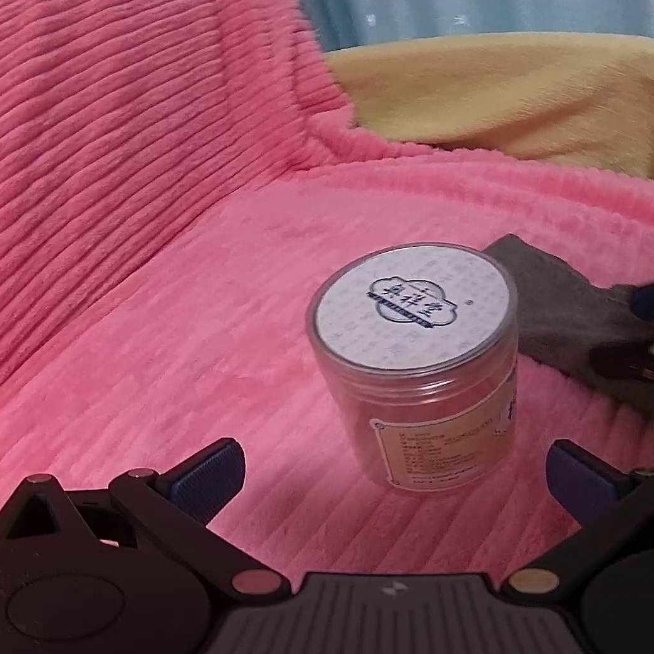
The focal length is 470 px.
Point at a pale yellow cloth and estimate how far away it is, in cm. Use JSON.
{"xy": [580, 100], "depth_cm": 43.2}
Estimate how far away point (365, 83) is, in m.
0.542
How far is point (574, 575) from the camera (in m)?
0.061
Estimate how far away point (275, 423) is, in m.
0.256
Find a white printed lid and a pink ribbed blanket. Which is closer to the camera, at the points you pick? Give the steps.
White printed lid: at (419, 305), depth ≈ 18.4 cm
Pink ribbed blanket: at (131, 168), depth ≈ 40.0 cm
Depths: 18.4 < 40.0
Answer: white printed lid
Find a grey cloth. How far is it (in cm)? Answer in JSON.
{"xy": [566, 316], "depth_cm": 24.9}
